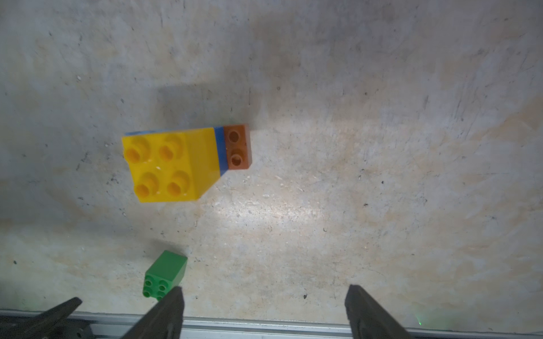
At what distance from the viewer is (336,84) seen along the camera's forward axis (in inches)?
7.25

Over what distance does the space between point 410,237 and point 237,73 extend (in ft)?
0.82

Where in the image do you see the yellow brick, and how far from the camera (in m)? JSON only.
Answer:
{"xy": [163, 168], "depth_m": 0.092}

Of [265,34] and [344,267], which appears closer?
[265,34]

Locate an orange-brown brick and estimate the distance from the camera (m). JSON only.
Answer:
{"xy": [238, 147], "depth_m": 0.146}

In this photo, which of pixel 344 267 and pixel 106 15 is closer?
pixel 106 15

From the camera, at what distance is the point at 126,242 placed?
0.804 feet

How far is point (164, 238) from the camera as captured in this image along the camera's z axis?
0.24 m

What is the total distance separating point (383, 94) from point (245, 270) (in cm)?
24.1

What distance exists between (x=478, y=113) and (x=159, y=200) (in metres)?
0.27

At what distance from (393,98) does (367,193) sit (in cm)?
9.0

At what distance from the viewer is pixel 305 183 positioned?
209 mm

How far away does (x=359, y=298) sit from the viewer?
0.08 meters

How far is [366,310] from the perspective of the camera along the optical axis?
0.07m

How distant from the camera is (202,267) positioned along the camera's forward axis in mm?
247

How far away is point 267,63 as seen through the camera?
0.18 metres

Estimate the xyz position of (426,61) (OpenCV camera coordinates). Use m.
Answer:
(0.136, -0.088, 0.175)

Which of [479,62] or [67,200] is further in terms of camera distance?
[67,200]

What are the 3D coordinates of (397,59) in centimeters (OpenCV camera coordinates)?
(11.1, -9.0, 17.6)
